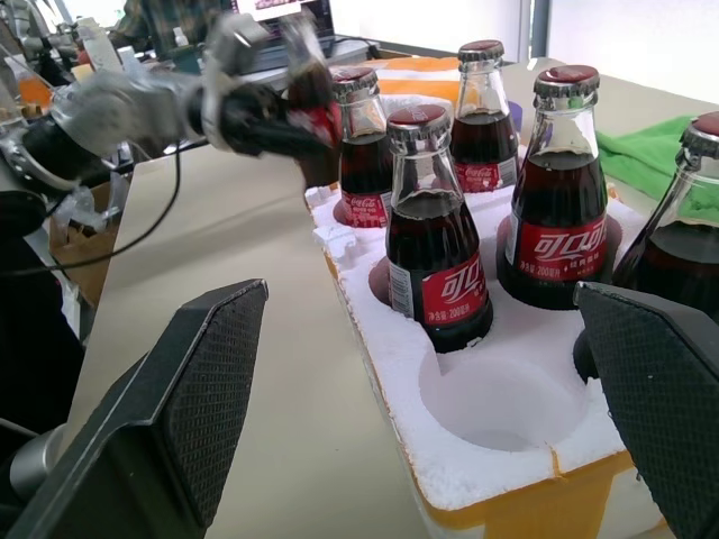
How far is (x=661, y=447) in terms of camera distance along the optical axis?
0.235ft

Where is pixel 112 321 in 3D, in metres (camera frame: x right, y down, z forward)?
(-0.234, 0.050, 0.422)

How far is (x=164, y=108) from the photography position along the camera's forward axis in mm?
388

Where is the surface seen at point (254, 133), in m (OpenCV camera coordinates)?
(-0.085, -0.114, 0.367)

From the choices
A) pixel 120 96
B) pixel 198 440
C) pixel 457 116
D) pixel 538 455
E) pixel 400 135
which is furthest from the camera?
pixel 120 96

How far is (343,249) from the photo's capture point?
0.856ft

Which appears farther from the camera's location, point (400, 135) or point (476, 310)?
point (476, 310)

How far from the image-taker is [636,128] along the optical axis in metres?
0.563

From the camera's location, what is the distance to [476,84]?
28.8 centimetres

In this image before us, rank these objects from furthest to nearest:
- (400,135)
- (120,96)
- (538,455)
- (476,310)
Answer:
1. (120,96)
2. (476,310)
3. (400,135)
4. (538,455)

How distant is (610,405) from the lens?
87 millimetres

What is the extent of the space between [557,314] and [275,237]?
0.330 meters

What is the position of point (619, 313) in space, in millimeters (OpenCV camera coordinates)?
(51, 8, 85)

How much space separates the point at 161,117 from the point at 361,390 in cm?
29.4

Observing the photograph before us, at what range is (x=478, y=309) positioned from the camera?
22.5 centimetres

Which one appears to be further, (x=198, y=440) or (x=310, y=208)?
(x=310, y=208)

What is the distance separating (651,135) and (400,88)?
0.981 feet

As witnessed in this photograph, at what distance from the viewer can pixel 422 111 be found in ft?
0.620

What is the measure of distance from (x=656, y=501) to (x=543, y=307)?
0.586 ft

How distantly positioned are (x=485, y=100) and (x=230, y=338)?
27.0cm

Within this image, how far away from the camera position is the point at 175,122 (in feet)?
1.294

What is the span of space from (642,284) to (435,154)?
0.314 feet

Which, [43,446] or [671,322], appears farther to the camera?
[43,446]
